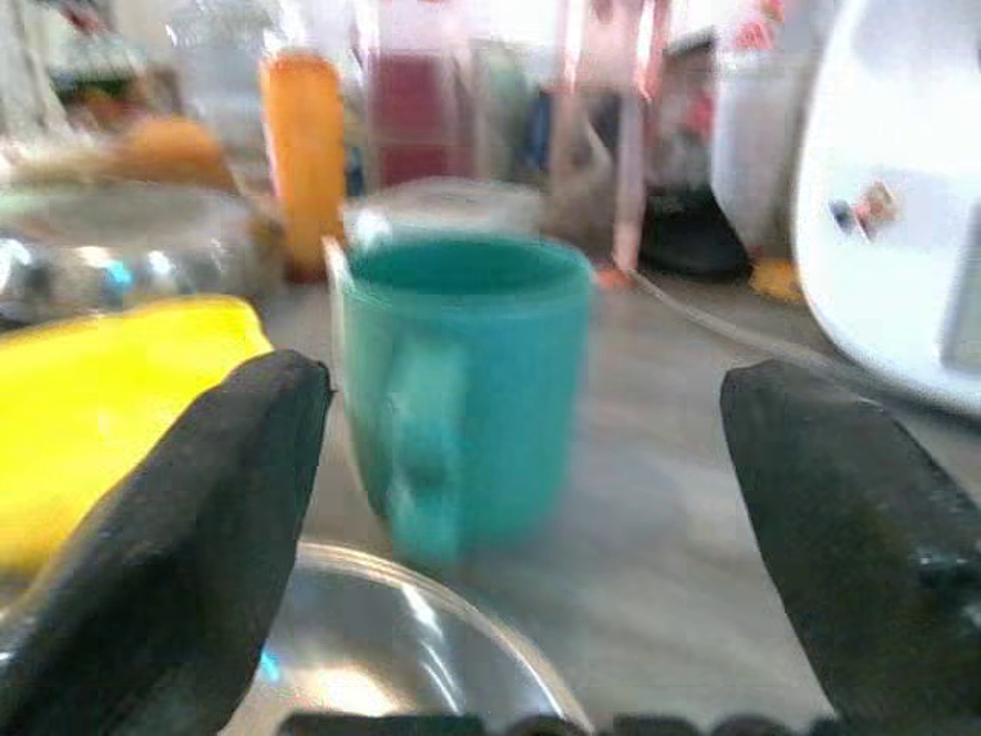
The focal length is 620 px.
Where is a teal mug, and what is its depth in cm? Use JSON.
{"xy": [459, 385], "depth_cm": 14.3}
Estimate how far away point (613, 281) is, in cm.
45.3
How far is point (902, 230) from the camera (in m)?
0.299
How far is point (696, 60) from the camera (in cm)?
45.5
